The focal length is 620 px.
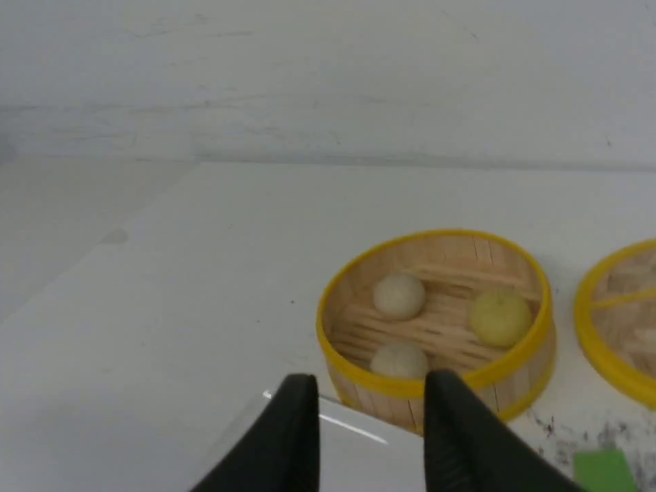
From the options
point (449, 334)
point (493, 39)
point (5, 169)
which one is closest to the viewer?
point (449, 334)

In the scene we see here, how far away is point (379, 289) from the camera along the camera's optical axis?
62.3 cm

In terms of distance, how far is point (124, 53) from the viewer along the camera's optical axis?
43.63 inches

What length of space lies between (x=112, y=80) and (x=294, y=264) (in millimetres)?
609

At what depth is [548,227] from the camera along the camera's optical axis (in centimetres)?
72.6

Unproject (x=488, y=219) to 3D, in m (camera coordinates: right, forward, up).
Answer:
(0.202, 0.772, 0.033)

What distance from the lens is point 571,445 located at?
0.491 meters

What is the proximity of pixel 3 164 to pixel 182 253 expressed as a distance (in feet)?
2.866

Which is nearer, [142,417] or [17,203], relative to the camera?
[142,417]

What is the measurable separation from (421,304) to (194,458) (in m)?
0.262

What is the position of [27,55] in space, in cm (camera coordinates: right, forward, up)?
(-59.3, 125.4, 37.6)

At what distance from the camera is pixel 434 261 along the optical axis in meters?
0.670

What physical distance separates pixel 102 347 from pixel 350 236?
1.122 ft

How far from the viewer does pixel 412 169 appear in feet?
3.058

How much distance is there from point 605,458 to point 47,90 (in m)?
1.250

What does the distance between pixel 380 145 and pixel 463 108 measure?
6.15 inches

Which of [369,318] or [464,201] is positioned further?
[464,201]

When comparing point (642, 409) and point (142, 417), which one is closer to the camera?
point (642, 409)

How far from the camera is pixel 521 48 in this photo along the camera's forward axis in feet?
2.456

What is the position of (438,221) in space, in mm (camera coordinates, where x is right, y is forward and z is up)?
(143, 800, 32)

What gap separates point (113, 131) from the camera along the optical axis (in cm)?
127.9

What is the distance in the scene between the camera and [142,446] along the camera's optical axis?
61.4cm

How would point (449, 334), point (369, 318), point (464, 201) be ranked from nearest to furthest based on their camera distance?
1. point (449, 334)
2. point (369, 318)
3. point (464, 201)
